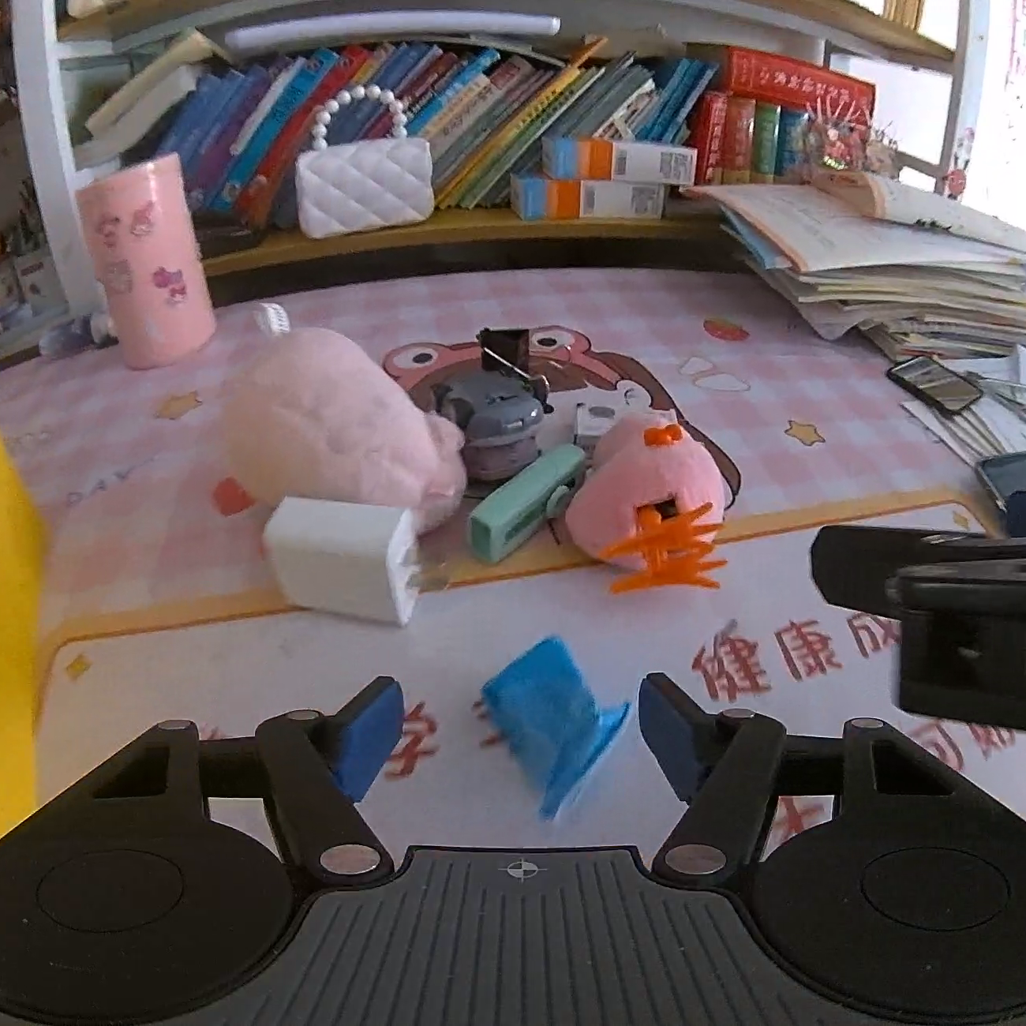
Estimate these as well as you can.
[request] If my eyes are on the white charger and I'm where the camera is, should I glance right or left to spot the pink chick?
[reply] Right.
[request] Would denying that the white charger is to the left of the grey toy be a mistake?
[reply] Yes.
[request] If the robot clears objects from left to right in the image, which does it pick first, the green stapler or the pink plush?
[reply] The pink plush.
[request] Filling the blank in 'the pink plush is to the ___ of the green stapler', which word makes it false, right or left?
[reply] Right.
